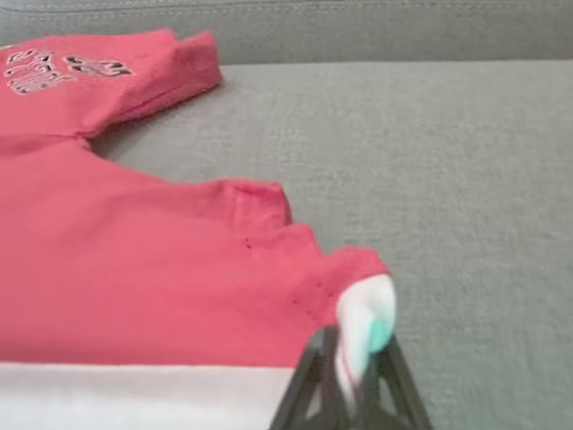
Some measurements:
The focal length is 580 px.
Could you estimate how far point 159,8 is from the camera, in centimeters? 45.5
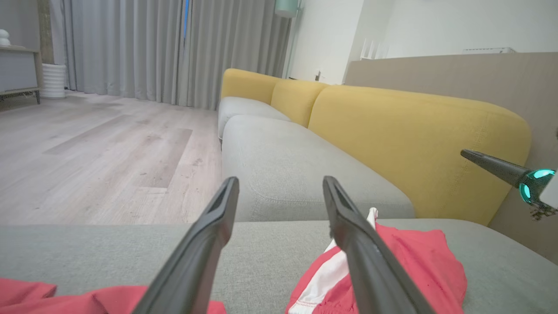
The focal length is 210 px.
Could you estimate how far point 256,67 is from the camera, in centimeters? 324.4
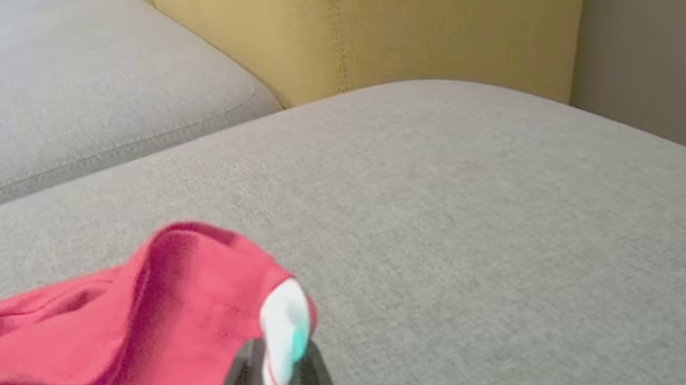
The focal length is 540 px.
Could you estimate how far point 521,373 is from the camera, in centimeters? 16.6
